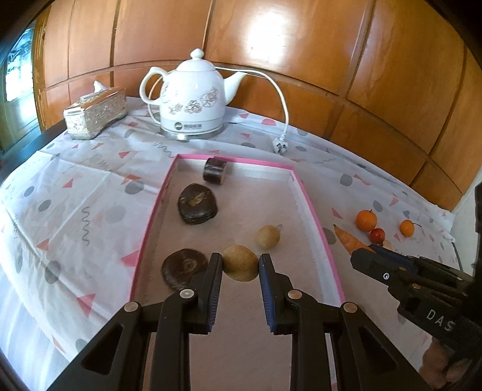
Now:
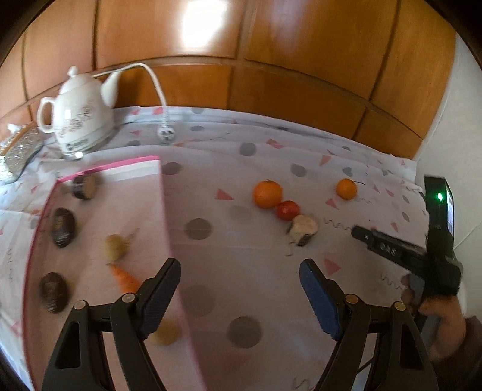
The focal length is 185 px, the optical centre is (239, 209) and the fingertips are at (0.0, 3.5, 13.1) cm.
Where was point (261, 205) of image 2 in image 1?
[361, 228]
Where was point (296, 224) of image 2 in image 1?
[384, 245]
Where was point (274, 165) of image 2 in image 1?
[363, 198]
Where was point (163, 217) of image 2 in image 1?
[314, 221]
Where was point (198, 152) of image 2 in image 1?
[313, 172]
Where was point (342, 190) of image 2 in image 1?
[404, 229]
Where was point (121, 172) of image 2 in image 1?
[250, 170]
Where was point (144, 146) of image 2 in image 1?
[265, 151]
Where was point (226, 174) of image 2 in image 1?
[334, 197]
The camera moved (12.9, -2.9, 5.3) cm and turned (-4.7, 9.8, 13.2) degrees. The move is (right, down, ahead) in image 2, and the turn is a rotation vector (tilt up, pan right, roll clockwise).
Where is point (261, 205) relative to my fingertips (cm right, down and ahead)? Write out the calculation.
Same point in image 1: (361, 228)
Lens distortion: too large to triangulate
Depth ~ 23.2 cm
Right of the camera = (x - centre x) * depth / focal length = (261 - 239) * 23.2 / 185 = 2.8 cm
Down from the camera = (y - centre y) * depth / focal length = (205 - 209) * 23.2 / 185 = -0.5 cm
From the fingertips = (right, down, depth) - fingertips = (2.8, -0.5, 23.2) - (0.0, 3.5, 13.1) = (2.8, -4.0, 10.1) cm
Is that point where the fingertips would close? no
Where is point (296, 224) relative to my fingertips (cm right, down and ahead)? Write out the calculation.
Same point in image 1: (384, 245)
Lens distortion: too large to triangulate
Depth ~ 20.9 cm
Right of the camera ~ 6.6 cm
Down from the camera ~ 1.7 cm
From the fingertips = (right, down, depth) - fingertips = (6.6, 1.7, 20.9) - (0.0, 3.5, 13.1) = (6.6, -1.8, 7.8) cm
Is that point where the fingertips would close? no
